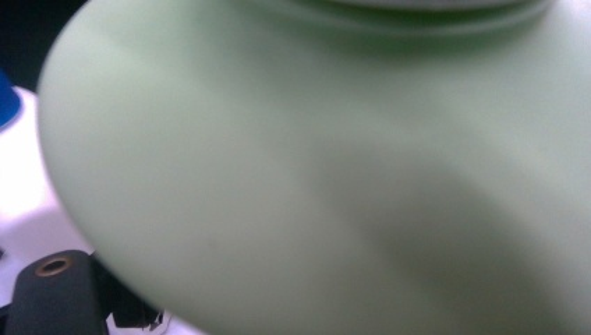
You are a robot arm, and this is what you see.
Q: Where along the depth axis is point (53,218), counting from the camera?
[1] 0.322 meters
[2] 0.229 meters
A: [1]
